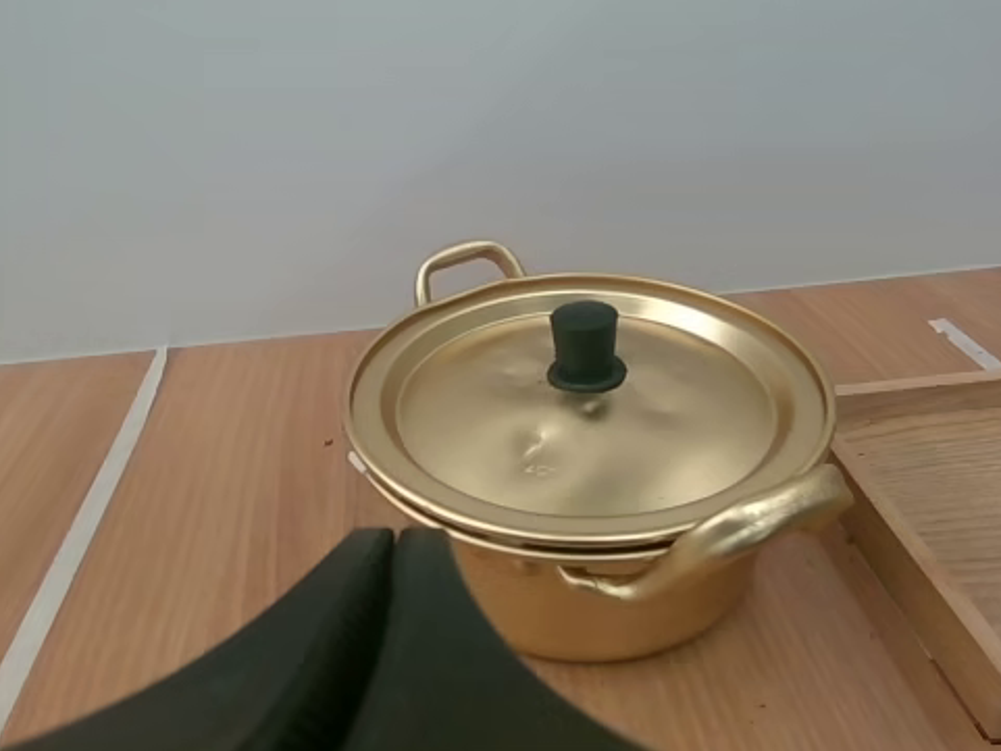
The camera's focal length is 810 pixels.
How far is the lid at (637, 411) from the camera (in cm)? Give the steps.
True size ≈ 16.5 cm
Endpoints: (348, 411), (833, 411)
Apparent size = 833 − 348 = 485 px
Distance = focal length × true size ÷ apparent size = 810 × 16.5 ÷ 485 = 27.6 cm
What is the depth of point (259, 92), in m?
0.42
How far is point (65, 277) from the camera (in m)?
0.46
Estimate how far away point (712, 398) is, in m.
0.28
